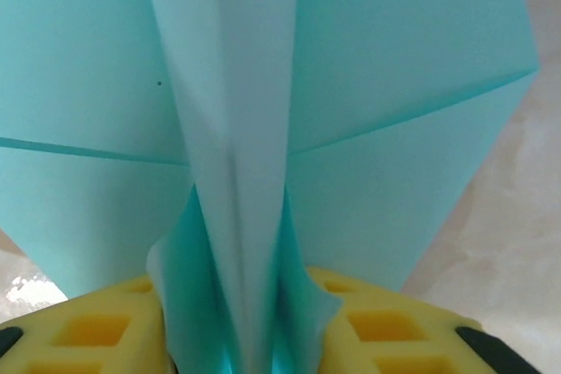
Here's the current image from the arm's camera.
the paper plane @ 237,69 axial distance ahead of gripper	1.6 centimetres
